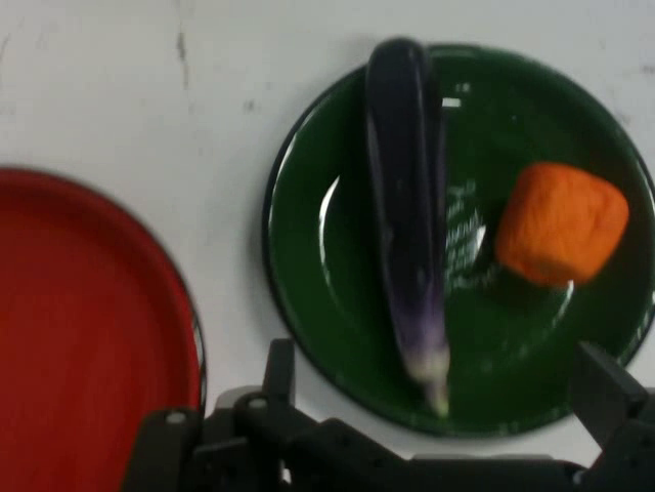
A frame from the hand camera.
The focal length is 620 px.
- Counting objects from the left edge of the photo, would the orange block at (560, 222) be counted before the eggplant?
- No.
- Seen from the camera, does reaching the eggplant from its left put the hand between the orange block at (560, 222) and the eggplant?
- No.
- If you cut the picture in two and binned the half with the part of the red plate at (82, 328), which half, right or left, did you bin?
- Left.
